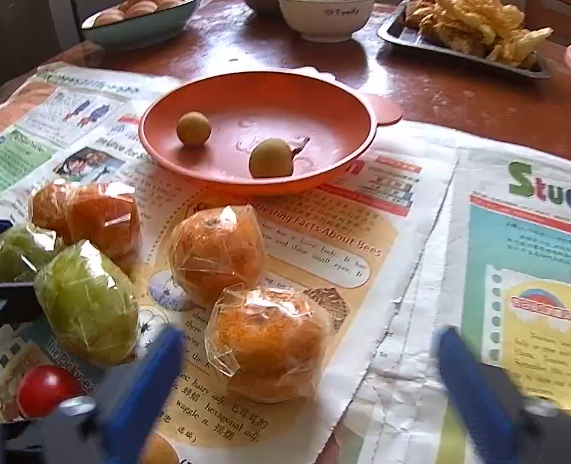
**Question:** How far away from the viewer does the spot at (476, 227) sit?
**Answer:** It's 183 millimetres away.

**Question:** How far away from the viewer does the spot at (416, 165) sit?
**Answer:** It's 219 millimetres away.

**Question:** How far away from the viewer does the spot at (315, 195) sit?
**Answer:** It's 208 millimetres away.

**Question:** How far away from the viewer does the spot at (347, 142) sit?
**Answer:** It's 223 millimetres away.

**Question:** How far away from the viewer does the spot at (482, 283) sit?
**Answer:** It's 159 millimetres away.

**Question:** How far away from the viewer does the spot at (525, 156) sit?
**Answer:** It's 214 millimetres away.

